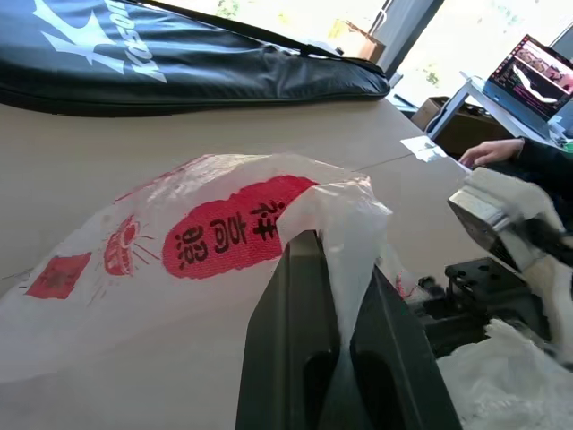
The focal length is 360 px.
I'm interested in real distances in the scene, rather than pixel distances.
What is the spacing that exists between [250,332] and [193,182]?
94 millimetres

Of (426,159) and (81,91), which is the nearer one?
(81,91)

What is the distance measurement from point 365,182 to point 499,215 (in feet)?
0.357

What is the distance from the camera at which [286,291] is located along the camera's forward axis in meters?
0.069

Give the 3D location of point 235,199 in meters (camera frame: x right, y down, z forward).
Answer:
(-0.018, -0.006, 0.131)

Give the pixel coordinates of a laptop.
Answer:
(542, 73)

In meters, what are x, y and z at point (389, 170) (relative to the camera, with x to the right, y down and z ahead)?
(0.161, -0.071, 0.550)

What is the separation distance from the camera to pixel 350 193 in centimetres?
8.9

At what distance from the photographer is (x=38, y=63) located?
332 mm

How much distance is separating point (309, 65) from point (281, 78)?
3.65 inches

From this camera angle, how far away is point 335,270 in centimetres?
7.2

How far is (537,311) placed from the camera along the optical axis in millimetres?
174

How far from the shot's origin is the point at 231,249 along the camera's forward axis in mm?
132

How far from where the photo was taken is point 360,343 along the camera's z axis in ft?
0.201

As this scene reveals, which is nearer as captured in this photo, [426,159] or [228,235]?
[228,235]

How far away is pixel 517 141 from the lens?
102.4 centimetres

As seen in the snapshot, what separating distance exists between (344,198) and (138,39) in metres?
0.455

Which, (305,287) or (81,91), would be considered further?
(81,91)
